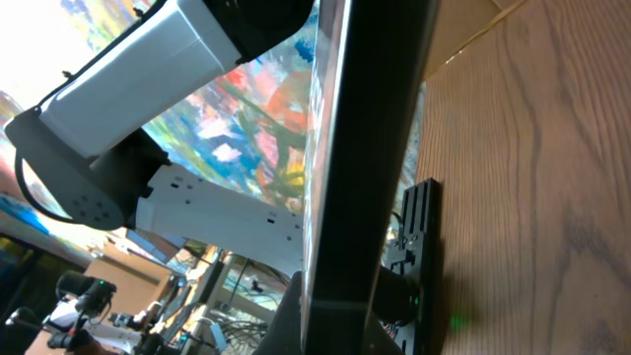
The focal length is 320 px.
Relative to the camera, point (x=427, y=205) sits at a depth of 0.482 m.
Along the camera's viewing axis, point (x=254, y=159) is 1.273 m out.
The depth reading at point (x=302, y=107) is 0.990 m.
